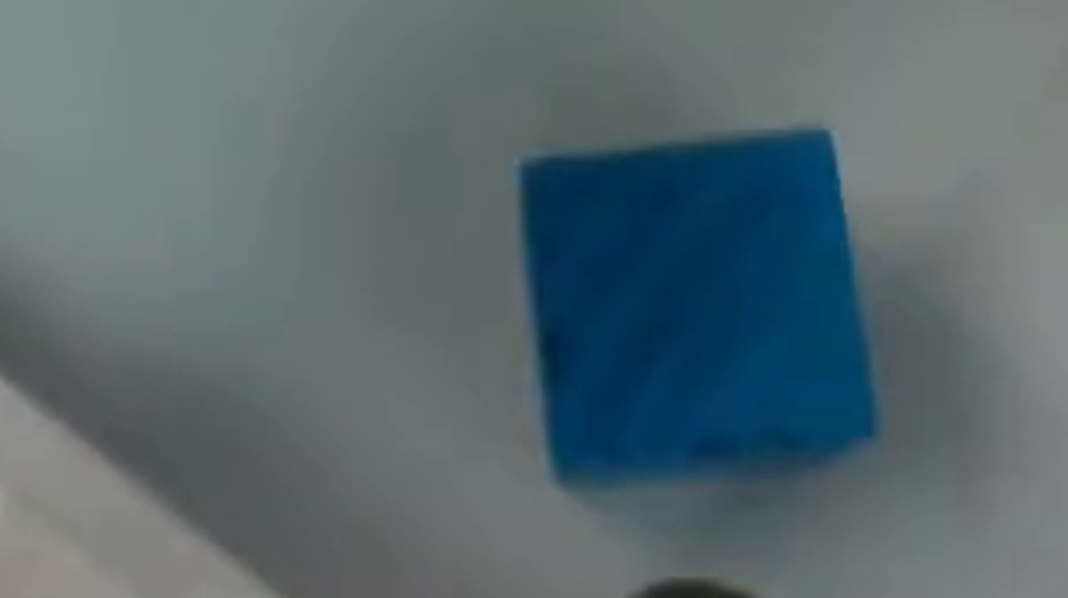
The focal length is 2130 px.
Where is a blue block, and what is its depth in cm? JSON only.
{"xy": [698, 312], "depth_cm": 31.9}
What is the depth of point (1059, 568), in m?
0.380
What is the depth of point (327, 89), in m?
0.405
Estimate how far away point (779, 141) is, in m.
0.326
